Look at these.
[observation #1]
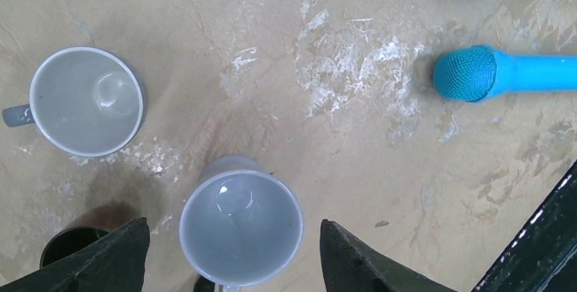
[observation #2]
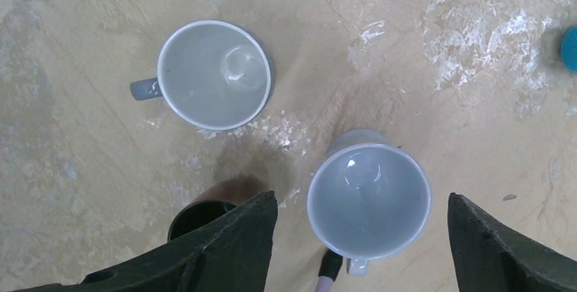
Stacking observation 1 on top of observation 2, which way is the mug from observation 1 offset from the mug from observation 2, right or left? Left.
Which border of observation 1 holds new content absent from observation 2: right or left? Right.
